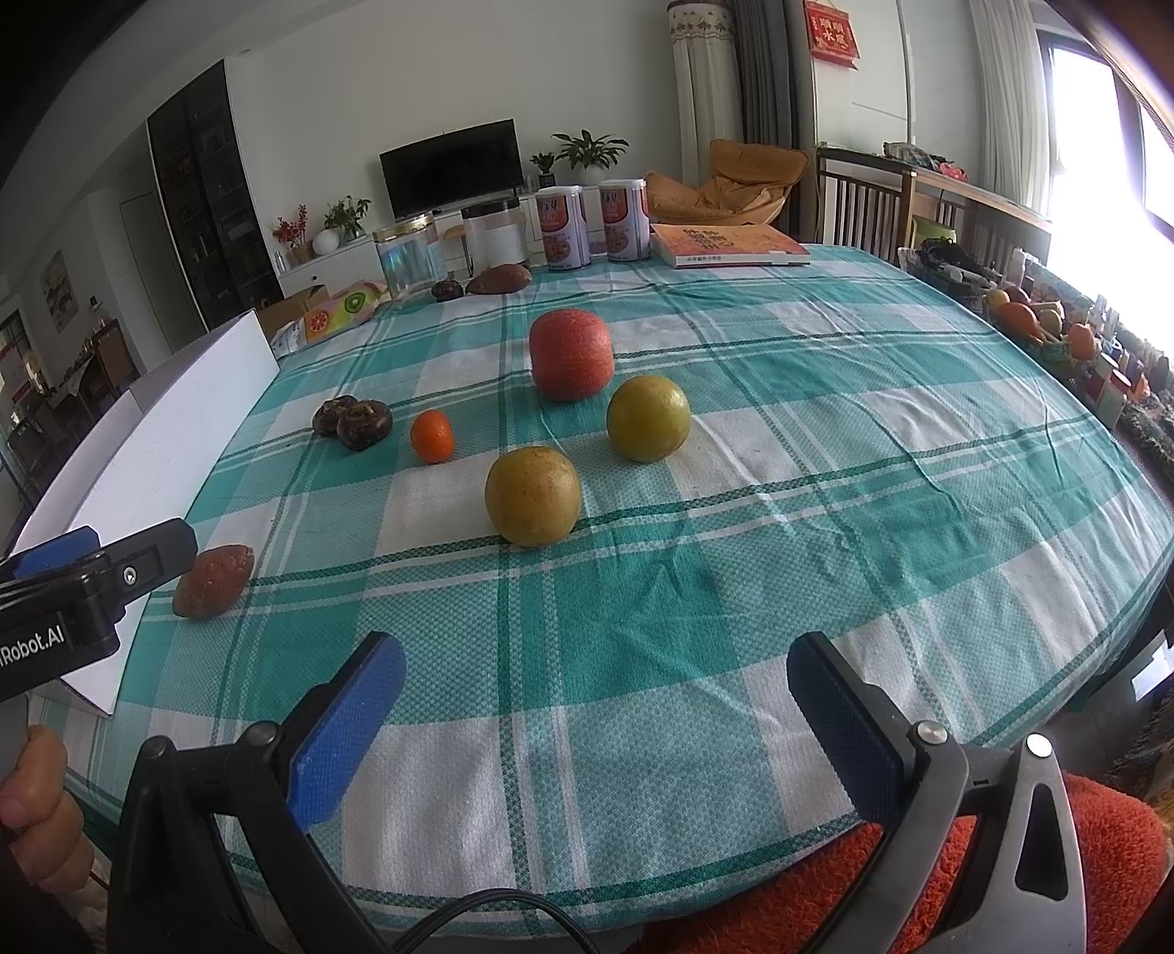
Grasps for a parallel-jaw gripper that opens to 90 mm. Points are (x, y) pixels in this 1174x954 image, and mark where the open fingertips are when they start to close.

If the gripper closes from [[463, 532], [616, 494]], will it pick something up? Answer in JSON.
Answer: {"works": true}

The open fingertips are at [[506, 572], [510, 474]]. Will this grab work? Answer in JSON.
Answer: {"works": true}

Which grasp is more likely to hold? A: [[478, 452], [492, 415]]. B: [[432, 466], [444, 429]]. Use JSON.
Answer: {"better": "B", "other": "misses"}

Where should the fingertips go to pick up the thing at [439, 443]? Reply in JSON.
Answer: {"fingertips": [[401, 446], [479, 436]]}

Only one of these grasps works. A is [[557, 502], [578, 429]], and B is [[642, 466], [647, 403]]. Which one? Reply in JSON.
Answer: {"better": "B", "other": "misses"}

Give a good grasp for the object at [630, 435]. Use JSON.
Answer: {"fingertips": [[600, 413], [703, 452]]}

